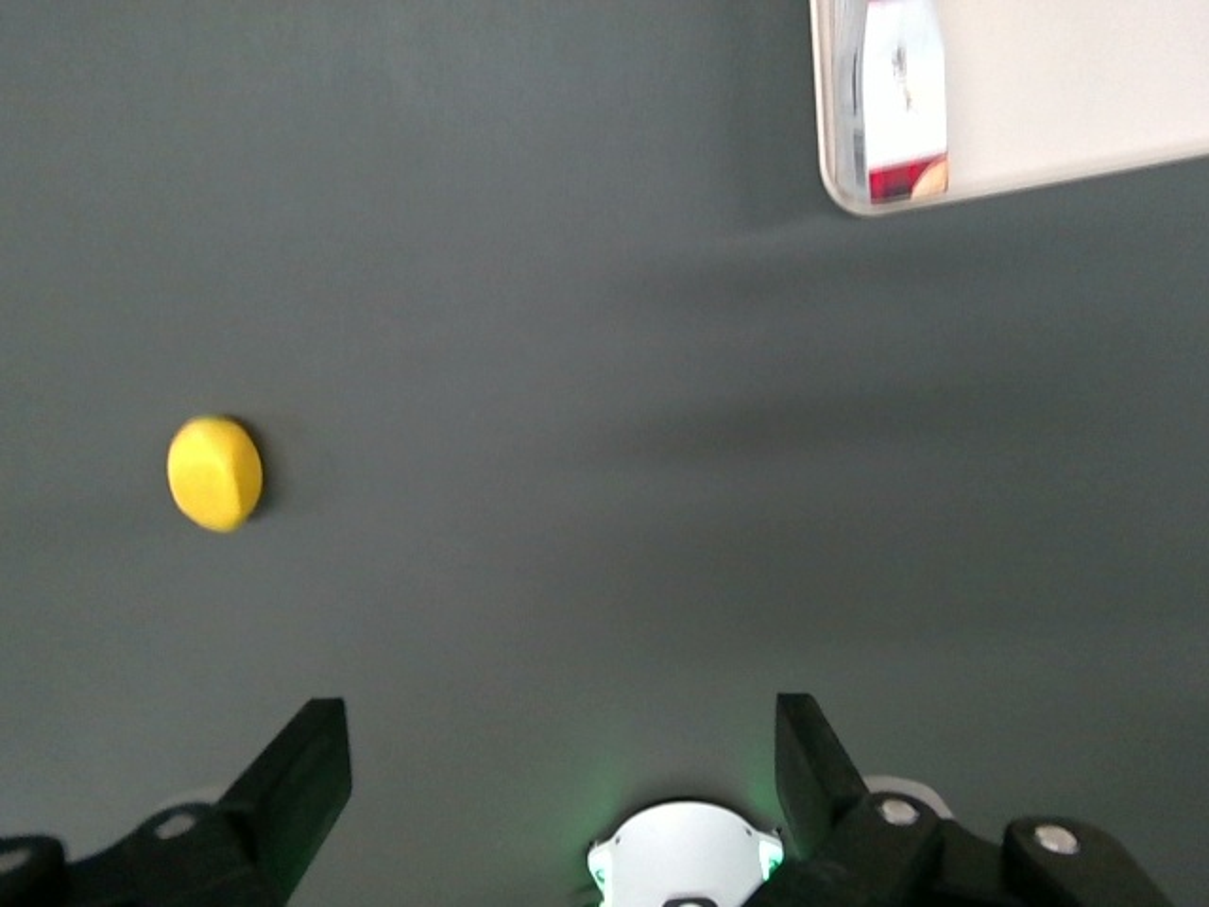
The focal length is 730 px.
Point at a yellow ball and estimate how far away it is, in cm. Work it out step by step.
Position in the image: (216, 480)
Edges: (214, 418), (214, 530)
Size in the image = 530 - 418 = 112 px
Real size ≈ 8.4 cm
Distance from the camera = focal length × real size / size in the image = 730 × 8.4 / 112 = 54.8 cm
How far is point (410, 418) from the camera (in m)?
0.515
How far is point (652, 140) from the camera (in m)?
0.443
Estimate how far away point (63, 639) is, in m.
0.605
